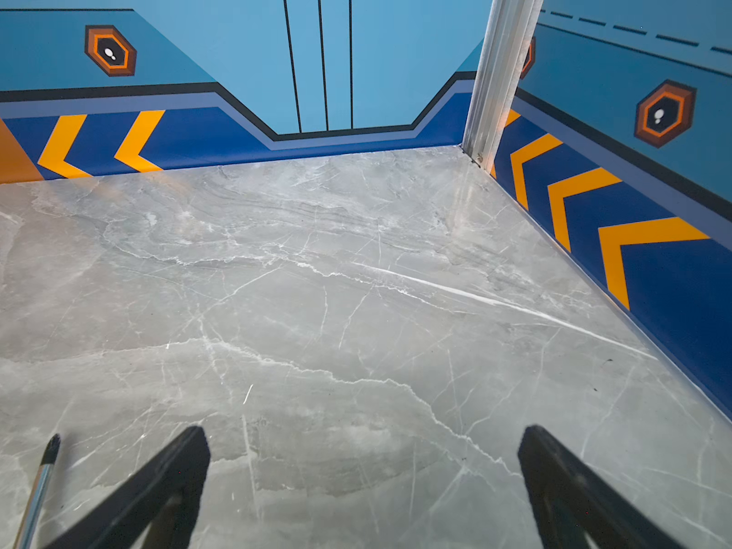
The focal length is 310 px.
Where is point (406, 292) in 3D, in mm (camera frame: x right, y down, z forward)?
(33, 13, 251)

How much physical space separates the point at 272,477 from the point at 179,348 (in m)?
0.107

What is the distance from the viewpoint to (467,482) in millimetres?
163

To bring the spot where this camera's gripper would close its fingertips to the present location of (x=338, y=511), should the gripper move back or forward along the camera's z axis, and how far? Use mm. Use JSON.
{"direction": "forward", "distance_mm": 59}

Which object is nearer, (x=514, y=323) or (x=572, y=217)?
(x=514, y=323)

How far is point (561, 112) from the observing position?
0.338 meters

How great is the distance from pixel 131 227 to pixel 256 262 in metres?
0.138

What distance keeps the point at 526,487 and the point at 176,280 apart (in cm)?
26.8

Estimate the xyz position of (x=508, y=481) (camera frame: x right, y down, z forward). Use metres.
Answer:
(0.075, 0.102, 0.163)

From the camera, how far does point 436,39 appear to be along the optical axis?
38.3 cm

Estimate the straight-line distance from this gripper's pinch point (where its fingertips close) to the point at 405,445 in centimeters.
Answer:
9.2

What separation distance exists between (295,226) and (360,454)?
0.204 metres

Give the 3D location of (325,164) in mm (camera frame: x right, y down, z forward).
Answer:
(-51, -133, 393)

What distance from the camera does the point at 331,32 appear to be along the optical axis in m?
0.355

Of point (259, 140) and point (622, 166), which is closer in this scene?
point (622, 166)

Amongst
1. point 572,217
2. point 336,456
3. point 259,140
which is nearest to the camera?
point 336,456

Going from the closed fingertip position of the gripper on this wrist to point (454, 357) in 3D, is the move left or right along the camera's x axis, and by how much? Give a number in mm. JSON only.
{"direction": "right", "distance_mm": 60}

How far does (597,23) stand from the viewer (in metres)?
0.284

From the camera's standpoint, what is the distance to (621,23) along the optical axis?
26.3 centimetres

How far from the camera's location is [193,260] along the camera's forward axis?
10.73 inches

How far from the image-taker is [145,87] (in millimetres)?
347

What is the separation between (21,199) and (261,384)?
0.356 meters

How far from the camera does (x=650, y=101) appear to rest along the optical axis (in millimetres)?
253

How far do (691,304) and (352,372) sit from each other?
28.4cm

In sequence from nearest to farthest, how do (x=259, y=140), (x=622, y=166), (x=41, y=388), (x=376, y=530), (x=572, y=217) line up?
1. (x=376, y=530)
2. (x=41, y=388)
3. (x=622, y=166)
4. (x=572, y=217)
5. (x=259, y=140)

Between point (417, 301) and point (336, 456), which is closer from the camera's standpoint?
point (336, 456)

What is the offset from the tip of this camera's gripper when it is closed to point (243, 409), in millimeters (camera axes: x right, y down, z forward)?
(-74, 27, 91)
